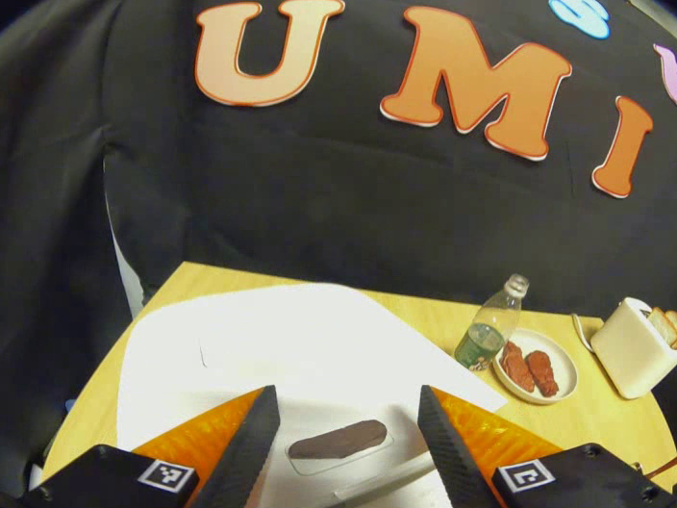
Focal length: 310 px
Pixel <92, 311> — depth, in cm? 68.7 centimeters.
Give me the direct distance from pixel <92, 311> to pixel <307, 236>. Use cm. 70.3 centimeters.
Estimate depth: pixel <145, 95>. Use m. 0.547 meters.
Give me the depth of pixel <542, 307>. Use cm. 70.3 centimeters.
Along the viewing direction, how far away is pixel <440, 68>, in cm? 45.1 centimeters.
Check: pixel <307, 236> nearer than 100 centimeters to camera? Yes.
